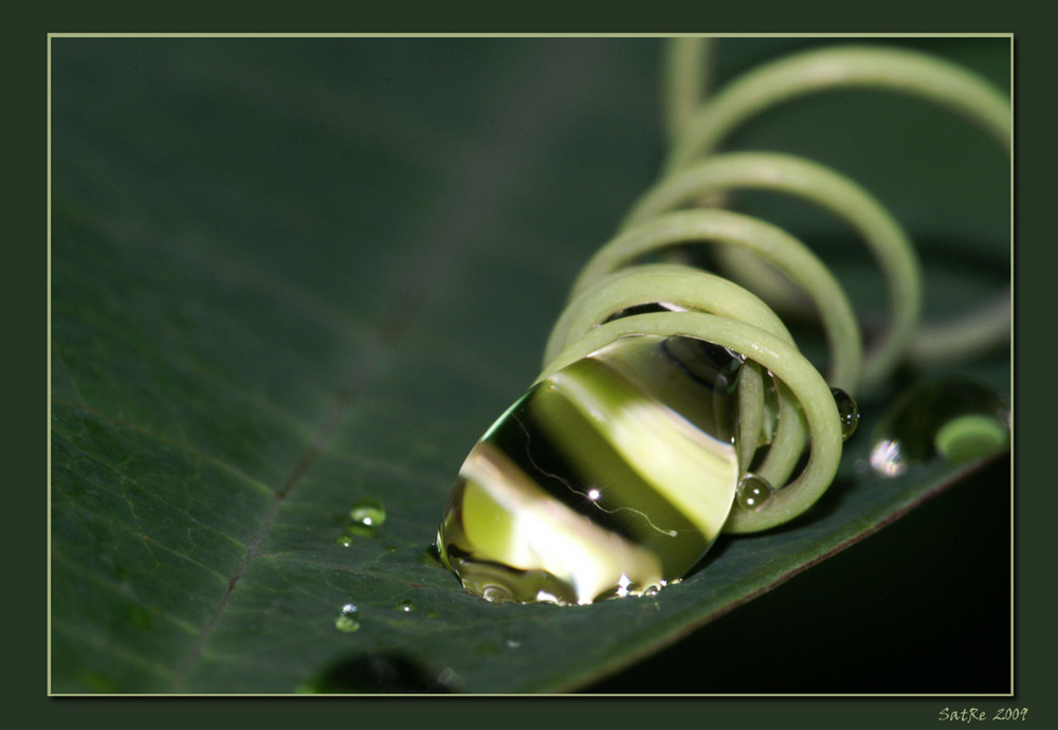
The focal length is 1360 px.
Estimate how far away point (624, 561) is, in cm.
2.9
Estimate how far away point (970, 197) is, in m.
0.047
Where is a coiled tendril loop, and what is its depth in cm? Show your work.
Position in the image: (774, 250)
Edges: (728, 529), (825, 51)
Span in pixels = √((825 − 728)² + (529 − 51)²) = 488 px
True span ≈ 1.2 cm
Depth = focal length × true span ÷ span in pixels = 1360 × 1.2 ÷ 488 = 3.3 cm
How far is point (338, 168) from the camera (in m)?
0.050
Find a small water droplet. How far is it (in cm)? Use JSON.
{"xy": [941, 426], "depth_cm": 3.6}
